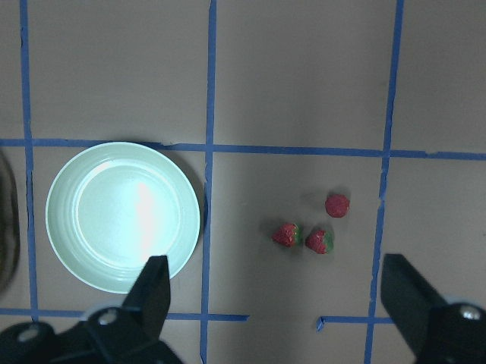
Does the plate located at (122, 206) need to be pushed right or left to be horizontally centred in the photo?
A: left B: right
=> B: right
To put the strawberry located at (287, 235) where the plate located at (122, 206) is, should it go right or left in the photo?
A: left B: right
=> A: left
Fingers open to 0.5 inches. Is the strawberry located at (287, 235) narrow enough for them?
A: No B: Yes
=> A: No
